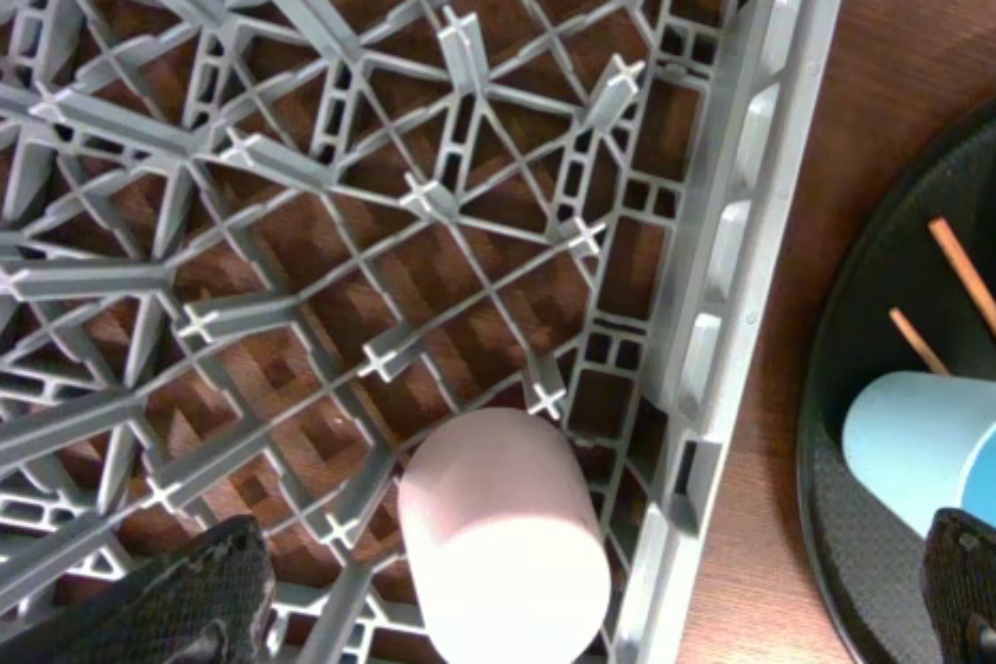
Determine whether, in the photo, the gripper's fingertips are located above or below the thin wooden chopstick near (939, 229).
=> Below
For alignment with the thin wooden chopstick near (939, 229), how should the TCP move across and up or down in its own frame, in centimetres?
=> right 15.5, then down 3.7
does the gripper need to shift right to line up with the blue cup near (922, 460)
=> Yes
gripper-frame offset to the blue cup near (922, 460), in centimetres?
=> right 11.9, then down 9.3, then forward 13.5
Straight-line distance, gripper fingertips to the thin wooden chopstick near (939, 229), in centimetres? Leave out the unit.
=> 28.1
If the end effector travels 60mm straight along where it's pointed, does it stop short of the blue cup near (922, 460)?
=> Yes
